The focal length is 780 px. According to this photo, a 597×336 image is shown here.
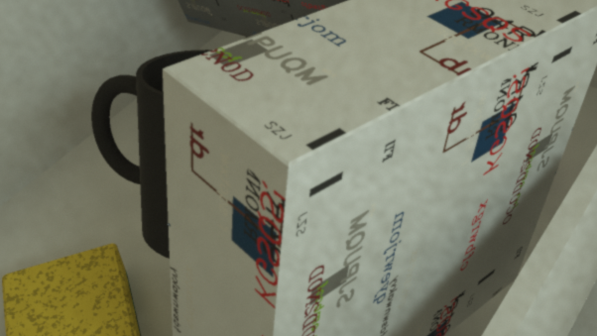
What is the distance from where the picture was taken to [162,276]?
523 mm

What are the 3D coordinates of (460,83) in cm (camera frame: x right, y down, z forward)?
(5.5, -2.8, 26.0)

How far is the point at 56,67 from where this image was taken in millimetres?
574

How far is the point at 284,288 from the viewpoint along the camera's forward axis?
9.87 inches

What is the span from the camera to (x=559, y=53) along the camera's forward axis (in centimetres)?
30.4

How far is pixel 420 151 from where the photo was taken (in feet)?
0.872

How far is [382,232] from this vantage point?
10.98 inches

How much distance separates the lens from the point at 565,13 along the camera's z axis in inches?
11.80

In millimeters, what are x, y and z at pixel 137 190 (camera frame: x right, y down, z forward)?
(-120, 17, 582)

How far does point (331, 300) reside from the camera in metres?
0.280

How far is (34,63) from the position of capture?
0.556m

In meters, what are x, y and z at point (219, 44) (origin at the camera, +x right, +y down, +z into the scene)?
(-0.072, -0.113, 0.709)
